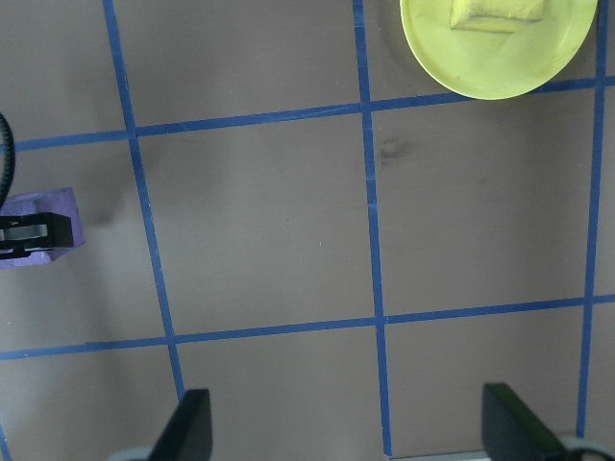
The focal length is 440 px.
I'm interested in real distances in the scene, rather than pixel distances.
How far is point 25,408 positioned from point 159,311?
22.2 centimetres

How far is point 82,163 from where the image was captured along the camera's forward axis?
0.47 meters

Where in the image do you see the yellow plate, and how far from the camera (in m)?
(500, 57), 0.438 m

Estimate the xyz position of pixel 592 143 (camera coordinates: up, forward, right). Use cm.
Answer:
(9.1, 46.4, 29.5)

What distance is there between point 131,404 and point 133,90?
1.223 feet

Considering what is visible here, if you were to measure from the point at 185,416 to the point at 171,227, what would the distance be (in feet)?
1.27

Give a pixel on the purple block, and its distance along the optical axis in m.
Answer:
(38,204), 0.418 m

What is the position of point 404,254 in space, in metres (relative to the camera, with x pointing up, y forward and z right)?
(-0.027, 0.496, 0.103)

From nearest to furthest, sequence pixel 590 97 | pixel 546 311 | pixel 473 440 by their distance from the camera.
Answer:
pixel 590 97 → pixel 546 311 → pixel 473 440

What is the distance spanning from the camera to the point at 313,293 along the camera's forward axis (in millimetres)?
508

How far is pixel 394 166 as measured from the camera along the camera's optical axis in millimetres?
471

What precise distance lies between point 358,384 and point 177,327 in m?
0.23

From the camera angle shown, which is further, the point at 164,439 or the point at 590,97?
the point at 590,97

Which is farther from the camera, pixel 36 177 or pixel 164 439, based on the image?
pixel 36 177

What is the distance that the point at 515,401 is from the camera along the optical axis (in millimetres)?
130

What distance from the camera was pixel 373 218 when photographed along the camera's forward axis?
0.49 meters

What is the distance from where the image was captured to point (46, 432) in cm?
55.9

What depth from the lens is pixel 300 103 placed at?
1.494 feet

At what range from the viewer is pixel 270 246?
0.49 m
